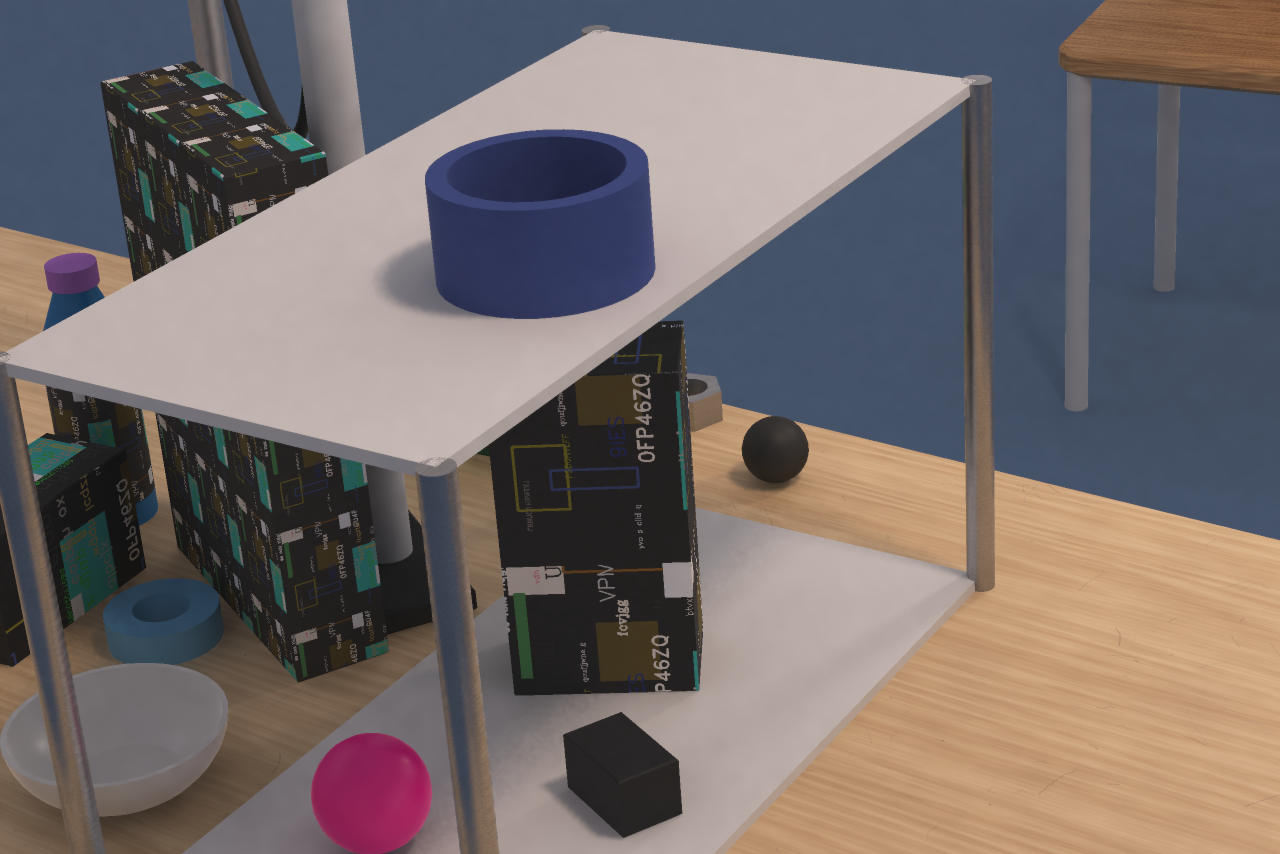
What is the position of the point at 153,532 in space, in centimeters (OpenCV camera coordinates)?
(-28.9, 6.3, 154.7)

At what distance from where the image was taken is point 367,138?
4235 millimetres

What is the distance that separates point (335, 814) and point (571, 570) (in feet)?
0.609

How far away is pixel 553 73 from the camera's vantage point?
1351mm

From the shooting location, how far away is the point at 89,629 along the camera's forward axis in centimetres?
145.0

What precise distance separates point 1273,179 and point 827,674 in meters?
2.655

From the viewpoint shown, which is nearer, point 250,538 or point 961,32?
point 250,538

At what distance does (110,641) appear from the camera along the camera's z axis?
1.417 metres

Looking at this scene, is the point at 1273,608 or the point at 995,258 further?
the point at 995,258

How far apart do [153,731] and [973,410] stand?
458 mm

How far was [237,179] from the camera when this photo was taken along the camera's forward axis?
1.260 meters

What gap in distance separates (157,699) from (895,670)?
381 millimetres

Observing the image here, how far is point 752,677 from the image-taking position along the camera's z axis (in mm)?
1348

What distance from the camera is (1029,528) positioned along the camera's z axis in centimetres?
148.2

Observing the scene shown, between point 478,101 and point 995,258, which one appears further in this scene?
point 995,258

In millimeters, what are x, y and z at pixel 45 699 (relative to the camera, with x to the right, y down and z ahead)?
(-260, 119, 1138)

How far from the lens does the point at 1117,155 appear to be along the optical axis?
3.947m
